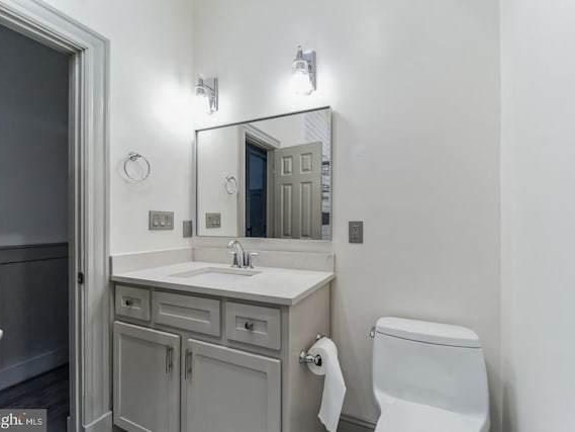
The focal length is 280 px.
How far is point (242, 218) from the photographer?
1.86m

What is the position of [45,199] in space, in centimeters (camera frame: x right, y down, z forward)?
(-183, -12, 221)

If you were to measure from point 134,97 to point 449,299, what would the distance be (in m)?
1.99

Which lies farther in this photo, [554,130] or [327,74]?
[327,74]

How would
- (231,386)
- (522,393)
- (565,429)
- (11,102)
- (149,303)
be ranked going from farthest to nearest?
(11,102)
(149,303)
(231,386)
(522,393)
(565,429)

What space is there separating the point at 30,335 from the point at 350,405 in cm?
227

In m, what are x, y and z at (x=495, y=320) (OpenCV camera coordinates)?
(0.94, 0.47, 1.23)

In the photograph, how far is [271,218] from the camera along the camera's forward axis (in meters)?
1.76

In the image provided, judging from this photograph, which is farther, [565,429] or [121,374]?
[121,374]

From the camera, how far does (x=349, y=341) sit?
151 cm

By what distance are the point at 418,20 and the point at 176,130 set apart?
1556 mm

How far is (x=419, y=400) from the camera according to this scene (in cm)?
116

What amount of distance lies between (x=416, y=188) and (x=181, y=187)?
1497 millimetres

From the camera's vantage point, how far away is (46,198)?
7.28 feet

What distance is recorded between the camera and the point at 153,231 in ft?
5.76

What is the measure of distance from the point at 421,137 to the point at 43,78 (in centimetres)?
275

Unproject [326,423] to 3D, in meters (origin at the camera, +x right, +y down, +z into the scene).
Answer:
(0.16, 0.85, 1.14)

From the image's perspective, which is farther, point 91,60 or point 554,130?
point 91,60

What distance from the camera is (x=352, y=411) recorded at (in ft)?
4.91

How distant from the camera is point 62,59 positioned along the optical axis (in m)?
2.25

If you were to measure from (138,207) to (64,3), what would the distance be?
3.28 feet

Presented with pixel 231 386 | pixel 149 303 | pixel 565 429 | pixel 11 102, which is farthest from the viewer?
pixel 11 102

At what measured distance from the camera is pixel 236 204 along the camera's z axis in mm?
1883
